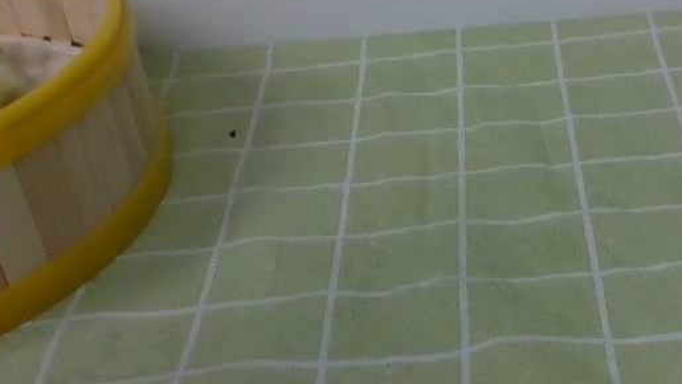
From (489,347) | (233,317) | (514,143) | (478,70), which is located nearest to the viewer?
(489,347)

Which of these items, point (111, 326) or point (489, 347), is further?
point (111, 326)

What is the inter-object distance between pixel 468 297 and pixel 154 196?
0.15 meters

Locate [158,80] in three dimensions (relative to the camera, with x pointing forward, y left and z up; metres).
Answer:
(0.614, 0.089, 0.054)

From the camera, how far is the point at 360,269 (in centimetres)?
43.7

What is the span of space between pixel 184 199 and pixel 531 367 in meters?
0.19

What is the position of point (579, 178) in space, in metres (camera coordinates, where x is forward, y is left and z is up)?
(0.464, -0.093, 0.006)

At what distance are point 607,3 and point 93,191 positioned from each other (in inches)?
10.83

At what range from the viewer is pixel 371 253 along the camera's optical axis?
0.45 meters

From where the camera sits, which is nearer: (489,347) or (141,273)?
(489,347)

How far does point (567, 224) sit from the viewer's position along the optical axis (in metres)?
0.44

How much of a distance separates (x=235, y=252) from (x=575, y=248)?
12.9cm

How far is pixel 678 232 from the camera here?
421mm

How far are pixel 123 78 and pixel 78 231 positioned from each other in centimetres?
6.3

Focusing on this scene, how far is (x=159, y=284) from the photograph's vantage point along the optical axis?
453 mm

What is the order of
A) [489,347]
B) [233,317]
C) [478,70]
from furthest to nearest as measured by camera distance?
[478,70] > [233,317] > [489,347]

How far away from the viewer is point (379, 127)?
1.741 ft

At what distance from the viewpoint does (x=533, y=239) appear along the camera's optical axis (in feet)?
1.43

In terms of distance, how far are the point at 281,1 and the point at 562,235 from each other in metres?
0.24

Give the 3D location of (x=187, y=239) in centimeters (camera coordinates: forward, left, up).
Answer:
(47.9, 5.9, -1.9)

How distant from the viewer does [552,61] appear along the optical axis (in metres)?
0.56

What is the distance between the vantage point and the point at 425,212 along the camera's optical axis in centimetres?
46.2
